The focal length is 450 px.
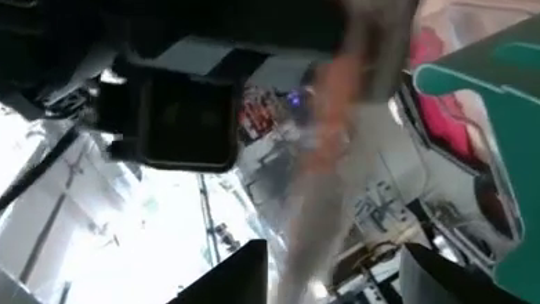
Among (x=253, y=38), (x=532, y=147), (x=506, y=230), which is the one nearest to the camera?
(x=253, y=38)

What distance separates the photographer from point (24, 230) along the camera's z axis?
3.195m

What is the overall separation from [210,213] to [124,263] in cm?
95.5

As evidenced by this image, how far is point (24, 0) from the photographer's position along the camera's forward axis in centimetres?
15.5

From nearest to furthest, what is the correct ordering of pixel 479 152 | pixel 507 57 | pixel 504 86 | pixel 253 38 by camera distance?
pixel 253 38
pixel 504 86
pixel 507 57
pixel 479 152

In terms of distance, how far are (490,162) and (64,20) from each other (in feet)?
1.742

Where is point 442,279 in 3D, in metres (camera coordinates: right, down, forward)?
(0.032, 0.024, 0.079)

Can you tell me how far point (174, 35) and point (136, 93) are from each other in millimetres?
64

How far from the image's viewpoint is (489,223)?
52.8cm

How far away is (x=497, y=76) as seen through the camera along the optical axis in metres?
0.205

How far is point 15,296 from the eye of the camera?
2.922 meters

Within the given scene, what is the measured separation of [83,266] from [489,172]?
3515mm

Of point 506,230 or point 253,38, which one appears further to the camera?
point 506,230

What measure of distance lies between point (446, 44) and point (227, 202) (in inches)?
158.98

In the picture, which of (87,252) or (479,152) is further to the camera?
(87,252)

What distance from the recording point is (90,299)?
11.347ft

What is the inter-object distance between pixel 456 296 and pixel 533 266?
37.9cm

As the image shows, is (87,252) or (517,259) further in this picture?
(87,252)

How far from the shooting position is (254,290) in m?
0.077

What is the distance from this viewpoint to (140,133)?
201mm

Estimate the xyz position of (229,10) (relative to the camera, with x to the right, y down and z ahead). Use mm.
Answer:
(-12, -42, 137)

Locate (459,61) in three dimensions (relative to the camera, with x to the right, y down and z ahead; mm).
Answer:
(105, -50, 244)

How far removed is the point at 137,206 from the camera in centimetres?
401.7
